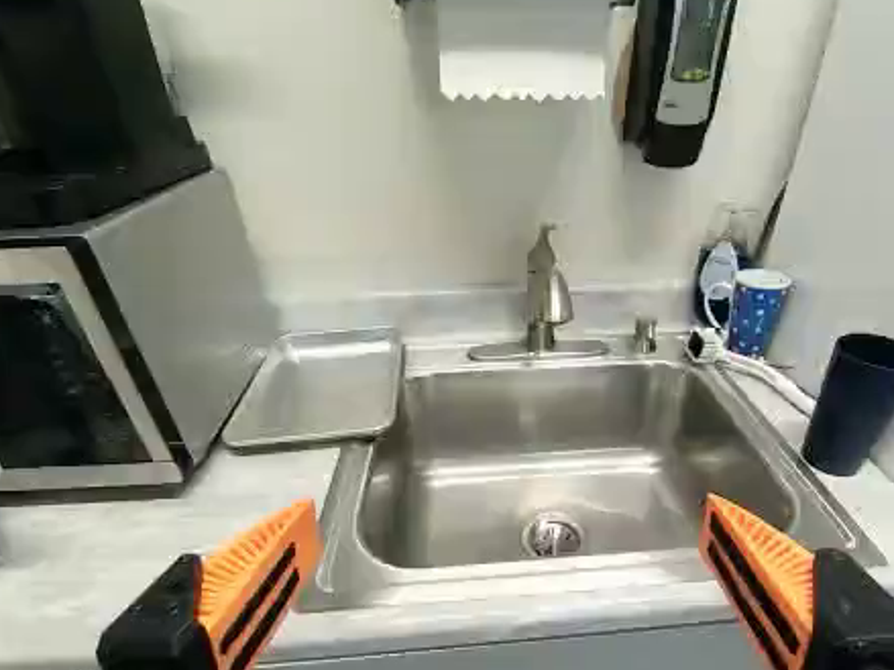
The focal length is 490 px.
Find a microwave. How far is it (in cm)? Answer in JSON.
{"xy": [94, 345], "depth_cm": 48.1}
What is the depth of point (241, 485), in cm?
62.7
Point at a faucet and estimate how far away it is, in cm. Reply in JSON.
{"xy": [548, 286], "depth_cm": 64.7}
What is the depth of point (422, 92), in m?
0.740
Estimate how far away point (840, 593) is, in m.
0.121
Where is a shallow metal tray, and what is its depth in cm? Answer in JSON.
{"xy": [326, 385], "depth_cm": 80.3}
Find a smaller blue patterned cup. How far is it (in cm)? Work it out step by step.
Location: (760, 290)
Opposite edges: (727, 346), (756, 270)
Span in pixels = sqrt((756 - 727)^2 + (346 - 270)^2) = 81 px
Physical span ≈ 13.5 cm
Distance from the camera = focal length * physical span / span in pixels = 490 * 13.5 / 81 = 81.7 cm
